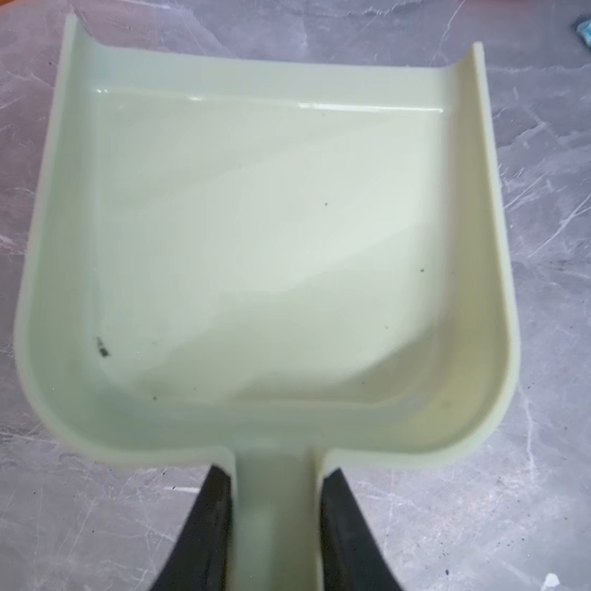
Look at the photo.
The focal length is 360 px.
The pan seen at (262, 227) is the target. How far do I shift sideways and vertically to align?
Left 0.003 m and up 0.044 m.
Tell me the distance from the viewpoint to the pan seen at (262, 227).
0.118 m.
